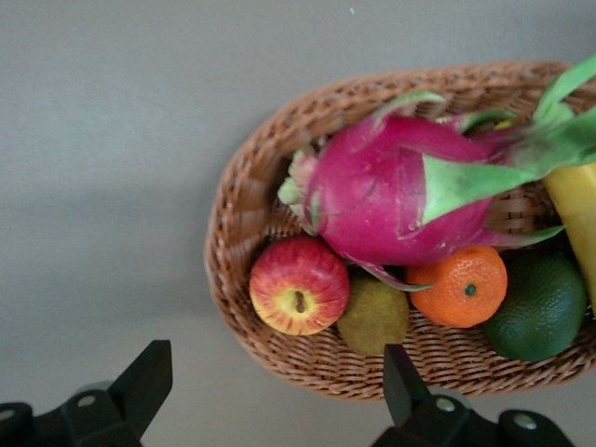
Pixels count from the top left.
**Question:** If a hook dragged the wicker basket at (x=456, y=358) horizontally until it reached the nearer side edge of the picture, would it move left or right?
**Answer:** right

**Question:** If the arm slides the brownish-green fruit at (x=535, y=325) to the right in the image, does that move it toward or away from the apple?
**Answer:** away from

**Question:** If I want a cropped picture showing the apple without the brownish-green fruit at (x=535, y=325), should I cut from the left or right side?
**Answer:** right

